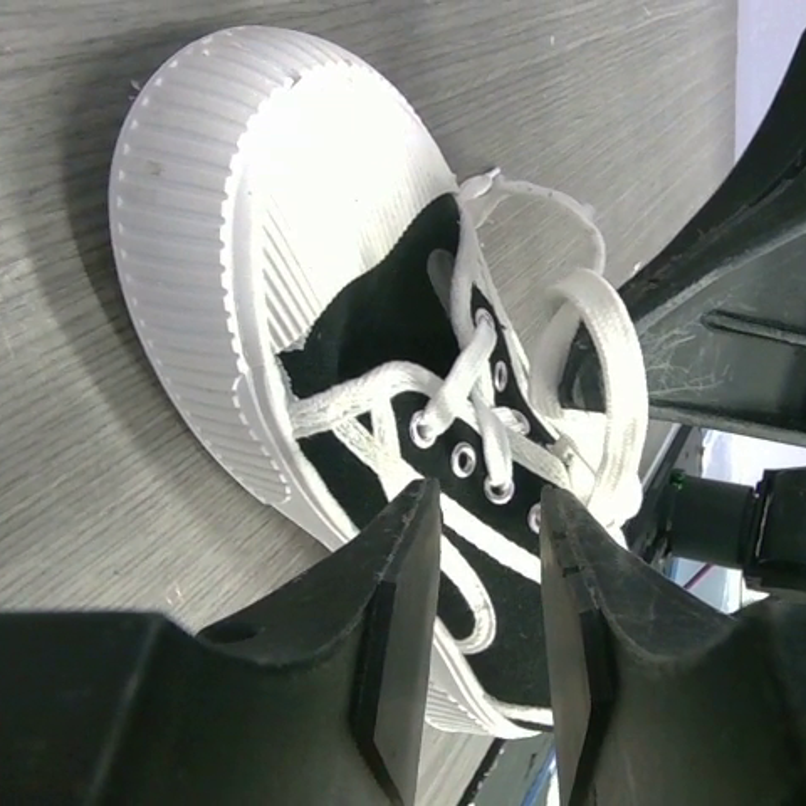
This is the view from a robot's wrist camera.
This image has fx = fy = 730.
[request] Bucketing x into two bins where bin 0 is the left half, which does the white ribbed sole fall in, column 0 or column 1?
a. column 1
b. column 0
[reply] b.
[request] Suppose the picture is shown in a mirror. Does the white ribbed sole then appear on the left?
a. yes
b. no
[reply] b.
